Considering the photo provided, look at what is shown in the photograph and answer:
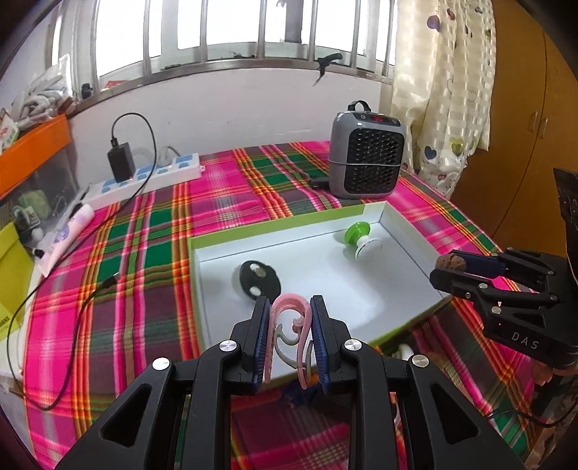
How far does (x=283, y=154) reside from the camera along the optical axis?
1.475 ft

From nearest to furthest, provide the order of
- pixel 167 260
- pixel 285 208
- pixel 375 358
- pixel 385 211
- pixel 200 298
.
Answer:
1. pixel 375 358
2. pixel 200 298
3. pixel 167 260
4. pixel 385 211
5. pixel 285 208

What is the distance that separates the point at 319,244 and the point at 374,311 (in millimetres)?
97

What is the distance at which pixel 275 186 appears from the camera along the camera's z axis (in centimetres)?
34.7

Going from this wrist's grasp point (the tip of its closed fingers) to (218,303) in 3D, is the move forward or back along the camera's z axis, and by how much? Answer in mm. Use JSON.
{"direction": "forward", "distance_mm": 60}

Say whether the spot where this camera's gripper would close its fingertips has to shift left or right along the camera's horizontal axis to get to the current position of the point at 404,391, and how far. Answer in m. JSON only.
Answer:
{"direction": "right", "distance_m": 0.042}

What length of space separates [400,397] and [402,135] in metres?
0.315

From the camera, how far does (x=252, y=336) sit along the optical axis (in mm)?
83

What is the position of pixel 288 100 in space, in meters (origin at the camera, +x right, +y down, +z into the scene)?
(0.000, -0.377, 0.491)

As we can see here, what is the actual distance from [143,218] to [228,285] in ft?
0.631

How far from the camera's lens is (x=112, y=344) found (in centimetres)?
14.6

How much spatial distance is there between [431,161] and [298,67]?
53.1 cm

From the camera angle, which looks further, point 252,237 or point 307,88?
point 307,88

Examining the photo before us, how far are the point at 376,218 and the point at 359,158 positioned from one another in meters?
0.083

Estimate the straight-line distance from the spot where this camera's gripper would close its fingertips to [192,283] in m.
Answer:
0.088

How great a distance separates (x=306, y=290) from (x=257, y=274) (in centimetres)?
4.9

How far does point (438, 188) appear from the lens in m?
0.708

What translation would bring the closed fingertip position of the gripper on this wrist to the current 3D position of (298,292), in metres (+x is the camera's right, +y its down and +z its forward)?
(0.009, 0.009, 0.074)

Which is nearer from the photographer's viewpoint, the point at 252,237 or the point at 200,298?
the point at 200,298

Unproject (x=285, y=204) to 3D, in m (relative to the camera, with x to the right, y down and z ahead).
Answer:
(-0.005, -0.057, 0.305)

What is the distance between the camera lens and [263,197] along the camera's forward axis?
1.049ft

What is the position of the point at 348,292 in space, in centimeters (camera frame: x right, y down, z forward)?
(5.7, 4.5, 20.7)

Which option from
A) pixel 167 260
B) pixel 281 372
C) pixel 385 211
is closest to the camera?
pixel 281 372

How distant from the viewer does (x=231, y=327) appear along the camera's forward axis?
176mm

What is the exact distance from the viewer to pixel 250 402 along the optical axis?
132 mm

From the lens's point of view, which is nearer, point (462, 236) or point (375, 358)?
point (375, 358)

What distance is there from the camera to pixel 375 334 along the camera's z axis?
0.174m
